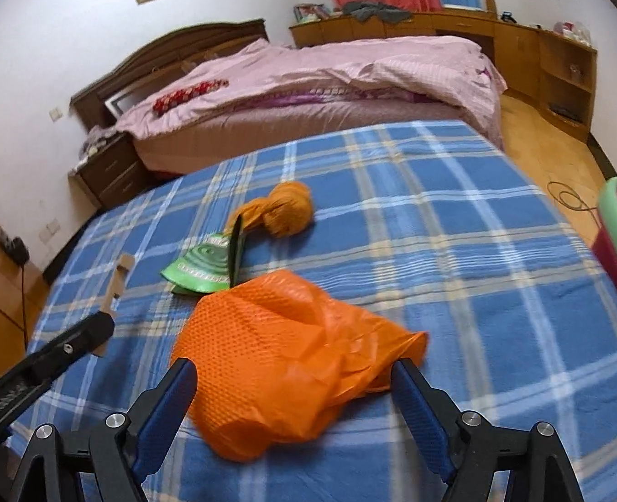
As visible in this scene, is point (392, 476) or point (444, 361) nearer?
point (392, 476)

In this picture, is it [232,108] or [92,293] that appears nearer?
[92,293]

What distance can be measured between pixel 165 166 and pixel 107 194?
43.8 centimetres

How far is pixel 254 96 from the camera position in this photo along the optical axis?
0.889 m

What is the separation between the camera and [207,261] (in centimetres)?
18.7

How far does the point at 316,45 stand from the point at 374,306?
11.600 feet

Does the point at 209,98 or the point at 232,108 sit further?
the point at 209,98

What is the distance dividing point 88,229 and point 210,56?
235.2 cm

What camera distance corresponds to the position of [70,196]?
140.7 cm

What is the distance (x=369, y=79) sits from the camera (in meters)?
0.640

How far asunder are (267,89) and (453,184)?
34.08 inches

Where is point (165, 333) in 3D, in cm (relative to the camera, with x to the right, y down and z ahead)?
(-9.3, 5.2, 16.2)

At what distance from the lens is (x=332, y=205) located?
21.2cm

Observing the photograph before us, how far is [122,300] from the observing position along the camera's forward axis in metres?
0.197

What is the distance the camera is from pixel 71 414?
128 millimetres

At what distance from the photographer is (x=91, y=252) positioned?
0.283m

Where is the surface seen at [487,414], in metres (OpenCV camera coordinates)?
(0.079, 0.067, 0.088)

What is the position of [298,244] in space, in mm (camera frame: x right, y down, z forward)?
(-7, -5, 190)

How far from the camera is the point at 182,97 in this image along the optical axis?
4.110 feet

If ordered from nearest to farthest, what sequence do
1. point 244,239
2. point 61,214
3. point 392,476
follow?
point 392,476, point 244,239, point 61,214

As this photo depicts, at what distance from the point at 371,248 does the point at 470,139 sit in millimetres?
200

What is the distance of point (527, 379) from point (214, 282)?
0.616 feet

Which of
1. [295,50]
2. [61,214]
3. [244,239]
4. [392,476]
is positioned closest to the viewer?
[392,476]
